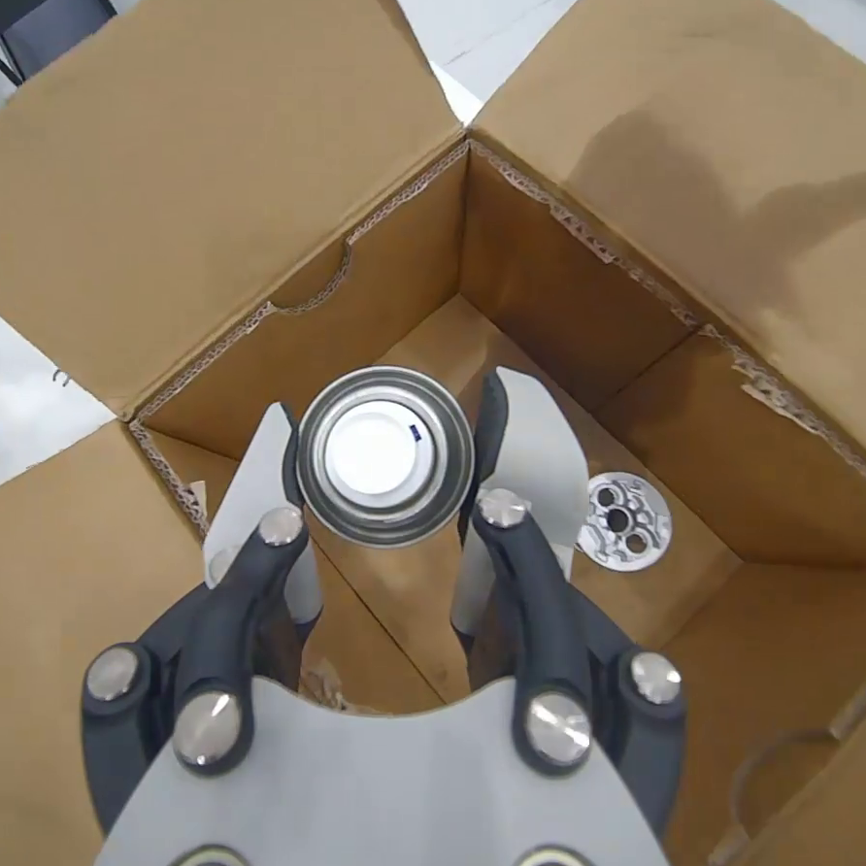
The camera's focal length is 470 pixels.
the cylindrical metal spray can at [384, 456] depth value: 0.103 m
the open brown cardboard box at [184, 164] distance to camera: 0.197 m
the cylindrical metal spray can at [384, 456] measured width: 0.039 m
